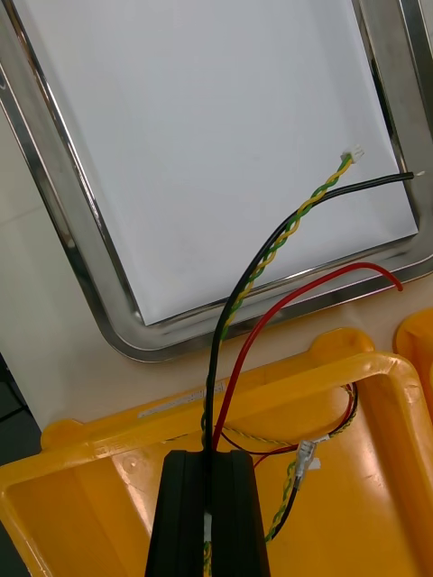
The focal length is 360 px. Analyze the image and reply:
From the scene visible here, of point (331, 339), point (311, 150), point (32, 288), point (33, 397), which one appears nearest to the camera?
point (311, 150)

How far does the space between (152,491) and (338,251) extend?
263 mm

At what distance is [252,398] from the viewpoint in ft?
0.72

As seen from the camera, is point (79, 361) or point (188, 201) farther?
point (79, 361)

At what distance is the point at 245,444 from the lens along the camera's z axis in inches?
11.76

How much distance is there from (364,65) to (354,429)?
0.884 feet

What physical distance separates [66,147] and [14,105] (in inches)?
1.54

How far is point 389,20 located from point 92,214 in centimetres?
22.7

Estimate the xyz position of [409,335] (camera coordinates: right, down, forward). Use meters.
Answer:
(0.149, 0.035, 0.261)

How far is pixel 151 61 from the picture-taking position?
0.24m

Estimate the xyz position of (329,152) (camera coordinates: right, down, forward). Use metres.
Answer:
(0.084, -0.094, 0.246)

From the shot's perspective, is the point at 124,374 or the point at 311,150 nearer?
the point at 311,150

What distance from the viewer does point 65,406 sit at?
12.22 inches

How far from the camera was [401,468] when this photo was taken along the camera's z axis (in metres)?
0.26

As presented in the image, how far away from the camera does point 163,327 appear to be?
274 mm

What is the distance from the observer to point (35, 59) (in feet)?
0.82

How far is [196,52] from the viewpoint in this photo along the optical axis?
23.9 centimetres
